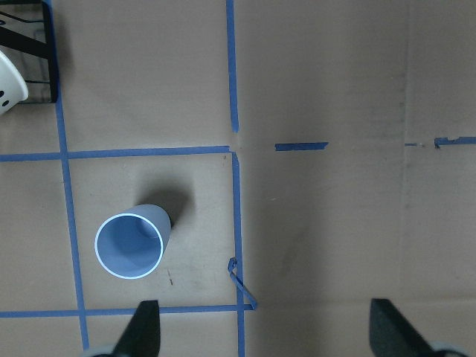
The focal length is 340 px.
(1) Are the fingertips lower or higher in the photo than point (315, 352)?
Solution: higher
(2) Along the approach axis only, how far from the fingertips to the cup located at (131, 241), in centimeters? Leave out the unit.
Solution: 30.4
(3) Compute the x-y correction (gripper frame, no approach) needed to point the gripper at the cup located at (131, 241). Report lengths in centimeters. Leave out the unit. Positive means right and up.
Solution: (-16.1, -5.9)
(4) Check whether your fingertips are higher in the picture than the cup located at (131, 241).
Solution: no
